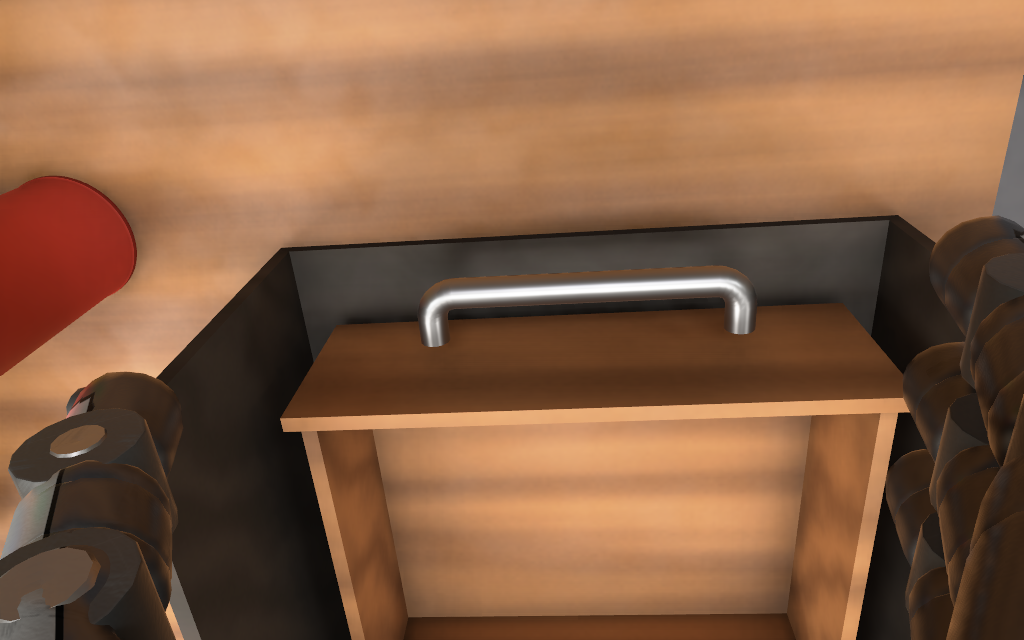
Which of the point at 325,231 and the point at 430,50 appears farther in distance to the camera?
the point at 325,231

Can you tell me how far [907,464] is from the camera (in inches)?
5.36

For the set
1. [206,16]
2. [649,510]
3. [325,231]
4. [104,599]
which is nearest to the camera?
[104,599]

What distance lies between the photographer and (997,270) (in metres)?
0.097

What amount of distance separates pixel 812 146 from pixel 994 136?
74mm

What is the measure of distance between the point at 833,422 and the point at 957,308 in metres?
0.220

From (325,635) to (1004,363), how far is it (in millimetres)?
351

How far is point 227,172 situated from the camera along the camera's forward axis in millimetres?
328

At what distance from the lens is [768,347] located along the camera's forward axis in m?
0.292

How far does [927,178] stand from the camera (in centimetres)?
31.2

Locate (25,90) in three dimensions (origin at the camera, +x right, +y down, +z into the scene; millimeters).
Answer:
(-212, -100, 317)

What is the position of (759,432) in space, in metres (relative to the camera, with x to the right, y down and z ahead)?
(0.117, 0.053, 0.343)

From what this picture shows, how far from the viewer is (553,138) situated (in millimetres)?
313

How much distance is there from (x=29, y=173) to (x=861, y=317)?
15.29 inches

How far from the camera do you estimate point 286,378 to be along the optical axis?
0.327 m

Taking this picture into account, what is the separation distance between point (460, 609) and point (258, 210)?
240 mm

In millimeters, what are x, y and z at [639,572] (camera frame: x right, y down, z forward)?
(68, 134, 386)

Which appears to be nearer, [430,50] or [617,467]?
[430,50]

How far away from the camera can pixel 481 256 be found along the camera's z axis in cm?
33.3

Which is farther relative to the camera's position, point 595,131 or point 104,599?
point 595,131

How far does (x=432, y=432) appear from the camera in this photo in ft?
1.159

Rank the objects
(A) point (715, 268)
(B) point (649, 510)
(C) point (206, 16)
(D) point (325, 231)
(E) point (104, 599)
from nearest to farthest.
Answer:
(E) point (104, 599), (A) point (715, 268), (C) point (206, 16), (D) point (325, 231), (B) point (649, 510)

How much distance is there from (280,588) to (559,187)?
0.694 feet
